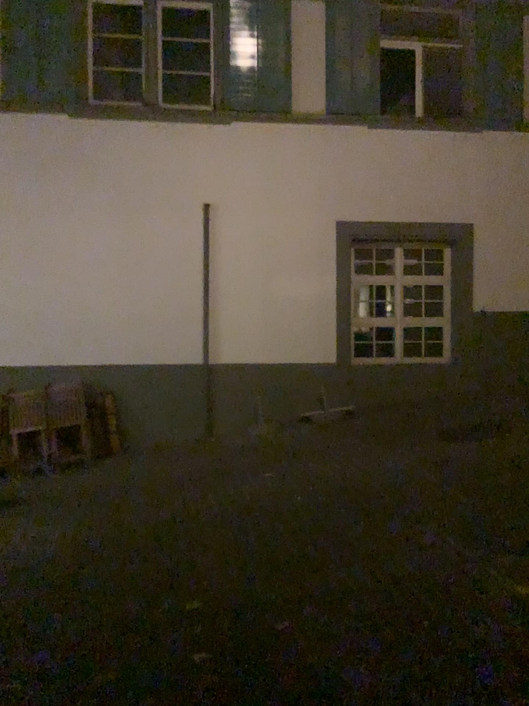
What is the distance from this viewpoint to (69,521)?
15.7 feet

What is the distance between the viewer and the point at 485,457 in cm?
499

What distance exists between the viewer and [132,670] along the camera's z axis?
270 centimetres

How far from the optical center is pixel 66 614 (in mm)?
3266

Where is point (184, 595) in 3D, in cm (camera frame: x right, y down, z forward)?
(-45, 143, 337)

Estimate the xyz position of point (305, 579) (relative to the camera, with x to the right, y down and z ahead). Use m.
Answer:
(0.25, 1.35, 3.41)

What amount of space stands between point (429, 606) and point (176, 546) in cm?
184

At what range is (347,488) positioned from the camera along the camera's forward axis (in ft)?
15.6

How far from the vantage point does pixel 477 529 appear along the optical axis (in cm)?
380

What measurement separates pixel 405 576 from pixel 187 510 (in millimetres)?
2025

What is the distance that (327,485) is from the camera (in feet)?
16.0

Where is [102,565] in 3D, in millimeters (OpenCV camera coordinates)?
(-1072, 1461, 3922)

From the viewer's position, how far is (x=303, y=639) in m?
2.81

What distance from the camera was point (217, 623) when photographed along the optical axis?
302 cm
